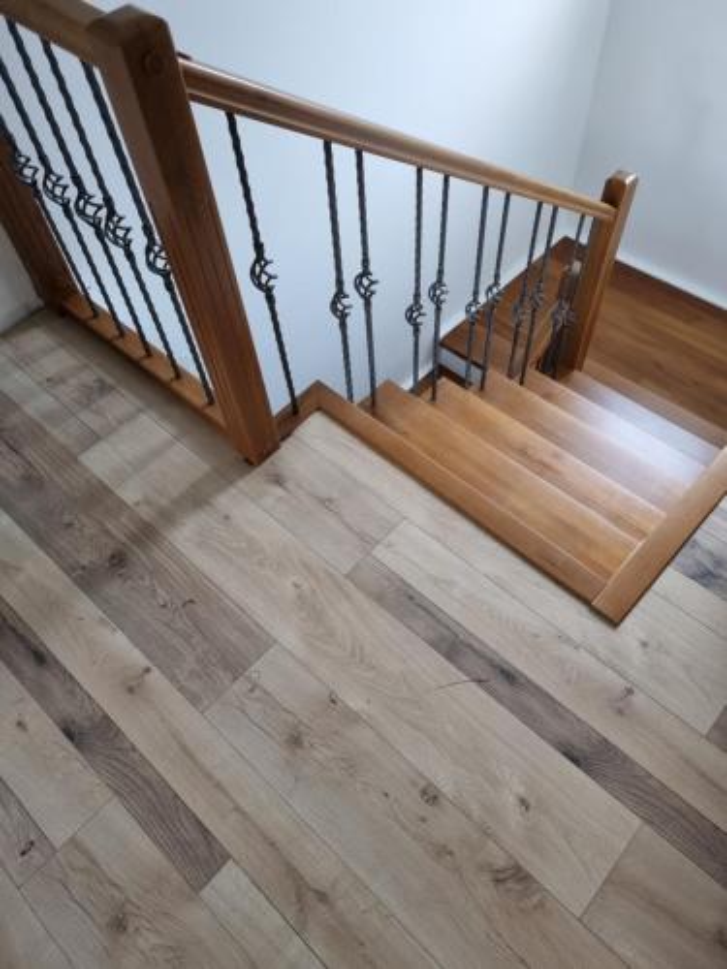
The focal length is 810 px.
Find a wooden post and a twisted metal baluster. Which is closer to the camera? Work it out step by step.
Wooden post: at (598, 268), depth: about 271.2 cm
Twisted metal baluster: at (152, 239), depth: about 152.2 cm
Comparison: 152.2 < 271.2
Closer: twisted metal baluster
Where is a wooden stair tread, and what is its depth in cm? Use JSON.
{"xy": [506, 483], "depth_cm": 205.9}
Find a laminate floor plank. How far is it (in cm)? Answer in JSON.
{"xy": [398, 685], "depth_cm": 155.8}
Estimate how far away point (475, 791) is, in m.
1.450
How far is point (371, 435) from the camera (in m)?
1.898
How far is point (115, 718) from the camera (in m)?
1.536
